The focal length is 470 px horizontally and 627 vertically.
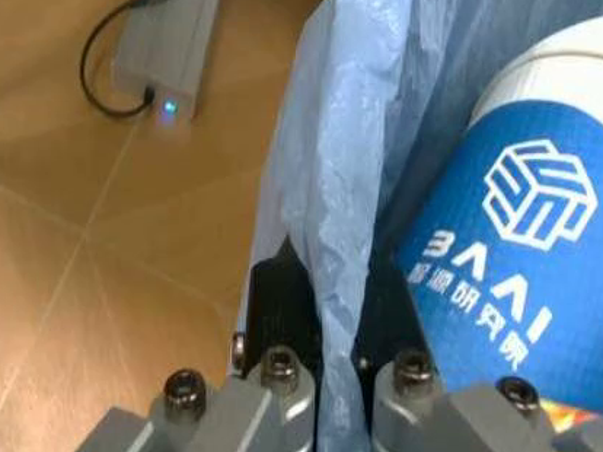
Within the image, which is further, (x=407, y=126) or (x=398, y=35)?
(x=407, y=126)

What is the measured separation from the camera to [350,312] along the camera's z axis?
0.09 metres

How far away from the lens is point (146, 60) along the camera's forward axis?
2.459 ft

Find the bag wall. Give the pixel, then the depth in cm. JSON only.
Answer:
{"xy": [350, 174], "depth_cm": 9.4}

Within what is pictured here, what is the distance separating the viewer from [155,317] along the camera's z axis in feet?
2.12

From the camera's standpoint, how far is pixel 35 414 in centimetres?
55.3

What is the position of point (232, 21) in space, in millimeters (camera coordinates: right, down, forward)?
(-131, -288, 896)

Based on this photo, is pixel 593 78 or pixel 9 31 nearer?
pixel 593 78

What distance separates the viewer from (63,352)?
0.59 m

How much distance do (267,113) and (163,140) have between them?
0.19 meters

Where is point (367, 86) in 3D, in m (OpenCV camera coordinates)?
(0.014, -0.022, 0.100)

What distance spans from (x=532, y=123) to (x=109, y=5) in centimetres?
83.1

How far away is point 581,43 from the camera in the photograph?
0.14m

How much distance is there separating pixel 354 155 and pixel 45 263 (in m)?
0.64

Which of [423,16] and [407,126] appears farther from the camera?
[407,126]

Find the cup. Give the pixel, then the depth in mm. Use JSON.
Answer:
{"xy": [576, 219], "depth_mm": 119}

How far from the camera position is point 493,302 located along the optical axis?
113 millimetres

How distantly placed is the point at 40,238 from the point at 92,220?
0.07 m

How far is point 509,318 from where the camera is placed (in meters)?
0.11
